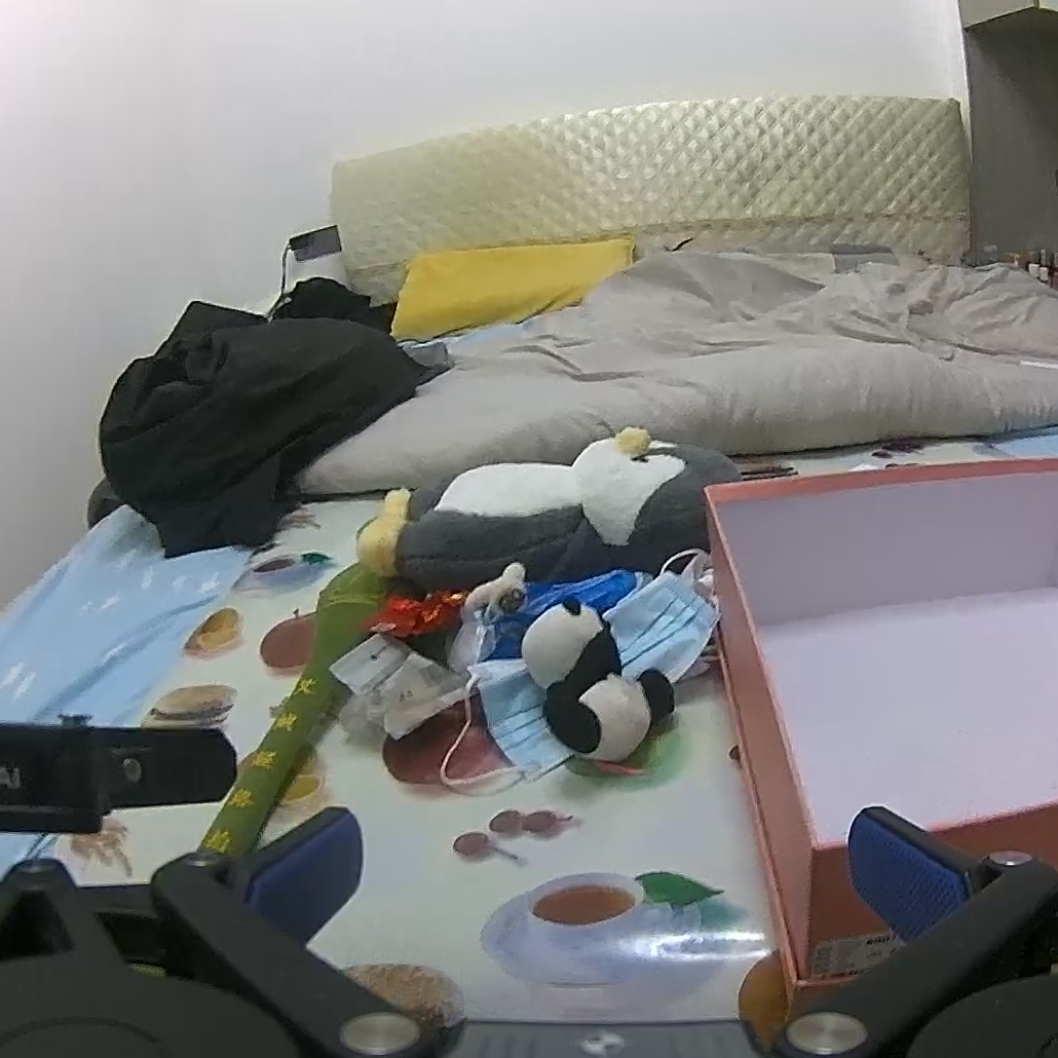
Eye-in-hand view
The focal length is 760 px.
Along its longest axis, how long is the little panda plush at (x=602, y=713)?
Roughly 103 mm.
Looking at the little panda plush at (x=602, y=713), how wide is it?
Roughly 65 mm.
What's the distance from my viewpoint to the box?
Roughly 514 mm.
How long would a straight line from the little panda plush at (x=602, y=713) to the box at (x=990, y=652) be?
Roughly 294 mm.
